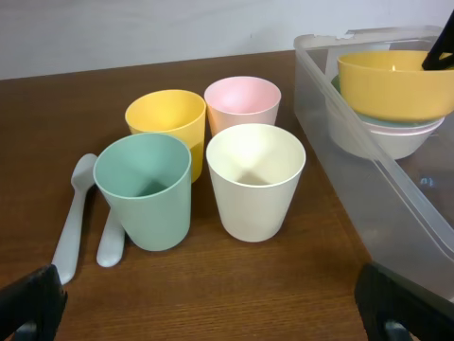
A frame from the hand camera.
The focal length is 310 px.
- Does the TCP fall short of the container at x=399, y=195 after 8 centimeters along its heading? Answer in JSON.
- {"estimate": true}
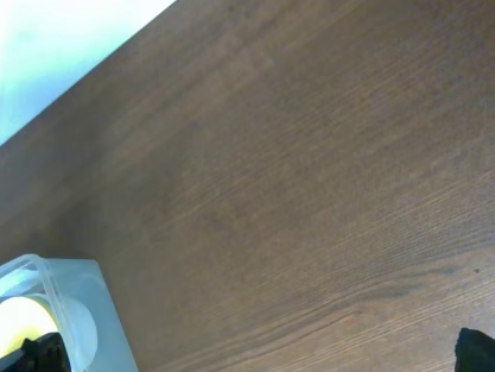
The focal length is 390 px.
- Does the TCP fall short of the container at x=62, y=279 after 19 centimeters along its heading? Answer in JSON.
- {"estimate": true}
